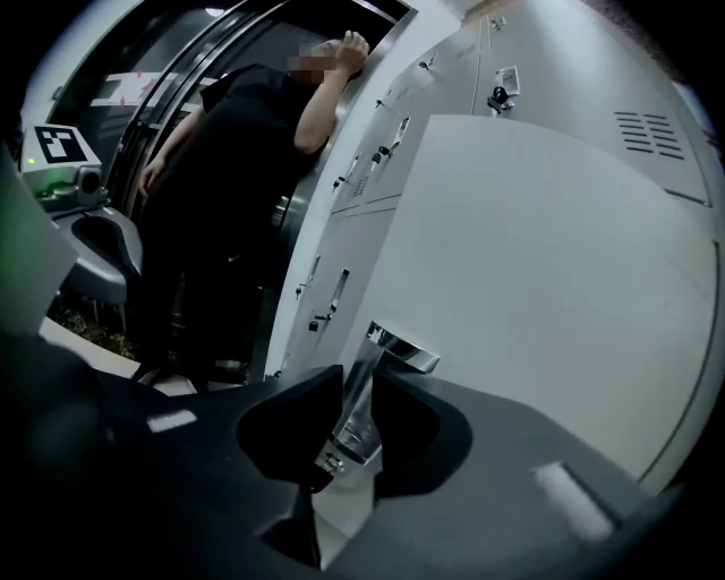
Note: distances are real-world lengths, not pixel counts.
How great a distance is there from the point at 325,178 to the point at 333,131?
9.13 inches

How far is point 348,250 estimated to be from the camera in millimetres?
425

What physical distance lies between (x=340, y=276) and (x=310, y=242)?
0.331 metres

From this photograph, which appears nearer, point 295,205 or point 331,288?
point 331,288

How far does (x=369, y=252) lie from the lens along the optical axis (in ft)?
1.116

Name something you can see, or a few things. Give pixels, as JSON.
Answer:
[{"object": "chrome door handle", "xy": [398, 349]}]

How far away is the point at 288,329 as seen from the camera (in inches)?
28.36

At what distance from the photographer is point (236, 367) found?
758mm

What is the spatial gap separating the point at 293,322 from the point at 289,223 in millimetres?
417

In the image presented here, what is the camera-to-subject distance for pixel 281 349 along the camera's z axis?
0.731 metres

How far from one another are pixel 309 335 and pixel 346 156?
0.725 m

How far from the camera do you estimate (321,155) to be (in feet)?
1.991

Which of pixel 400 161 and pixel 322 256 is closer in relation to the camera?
pixel 400 161

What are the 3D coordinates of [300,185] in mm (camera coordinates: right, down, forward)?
(-250, -408, 614)

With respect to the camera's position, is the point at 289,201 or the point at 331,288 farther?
the point at 289,201

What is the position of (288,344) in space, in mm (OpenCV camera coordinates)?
(-338, 268, 720)

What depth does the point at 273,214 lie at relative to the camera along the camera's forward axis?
0.611 meters

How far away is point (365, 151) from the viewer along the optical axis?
53.7cm
